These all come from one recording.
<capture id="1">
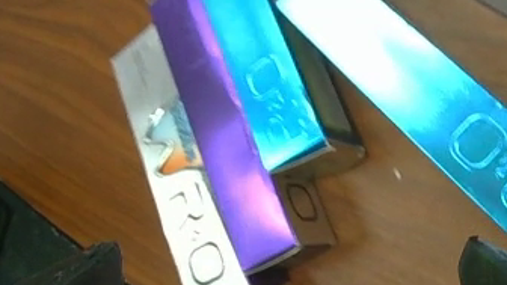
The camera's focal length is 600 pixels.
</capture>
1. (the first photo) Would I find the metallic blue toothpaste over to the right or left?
right
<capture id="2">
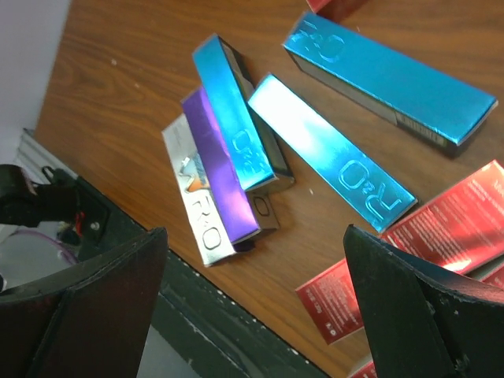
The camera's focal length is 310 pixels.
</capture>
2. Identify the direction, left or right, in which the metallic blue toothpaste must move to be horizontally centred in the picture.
left
